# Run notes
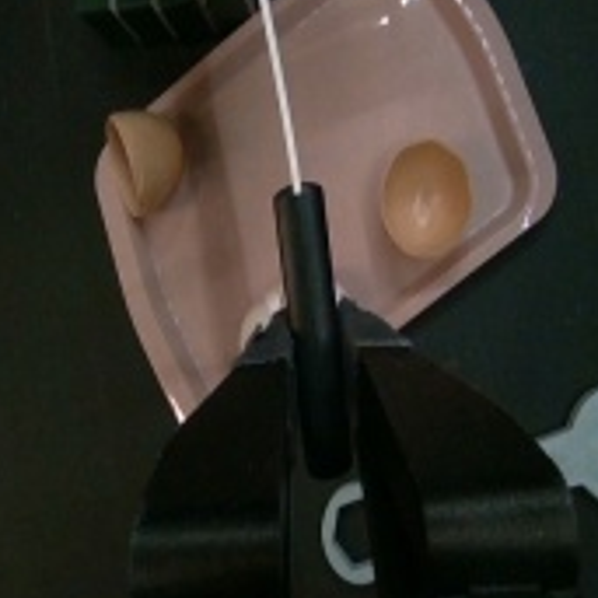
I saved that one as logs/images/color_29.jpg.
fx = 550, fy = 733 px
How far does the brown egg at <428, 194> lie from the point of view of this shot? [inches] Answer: 10 in
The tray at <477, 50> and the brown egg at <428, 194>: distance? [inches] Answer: 3 in
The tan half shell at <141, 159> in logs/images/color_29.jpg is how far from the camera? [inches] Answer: 11 in
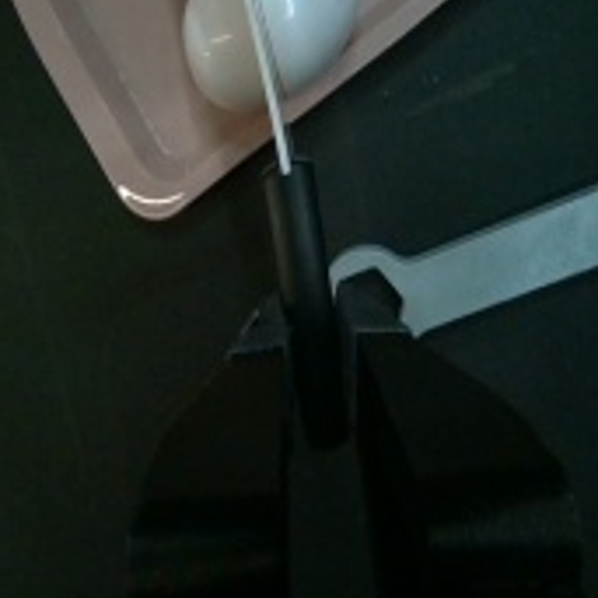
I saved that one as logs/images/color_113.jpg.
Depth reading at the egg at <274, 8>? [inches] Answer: 6 in
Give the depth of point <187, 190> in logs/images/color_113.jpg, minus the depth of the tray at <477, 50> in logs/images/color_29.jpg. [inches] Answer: -3 in
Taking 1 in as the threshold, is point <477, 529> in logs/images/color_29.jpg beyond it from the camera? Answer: yes
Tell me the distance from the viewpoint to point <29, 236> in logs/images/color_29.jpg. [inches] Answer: 13 in
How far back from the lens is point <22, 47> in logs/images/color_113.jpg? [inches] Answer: 8 in
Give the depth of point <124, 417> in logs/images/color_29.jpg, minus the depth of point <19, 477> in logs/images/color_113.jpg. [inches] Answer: 3 in
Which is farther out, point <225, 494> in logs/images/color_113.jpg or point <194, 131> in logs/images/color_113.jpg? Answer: point <194, 131> in logs/images/color_113.jpg
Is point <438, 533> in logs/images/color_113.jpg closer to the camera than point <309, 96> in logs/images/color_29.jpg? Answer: yes
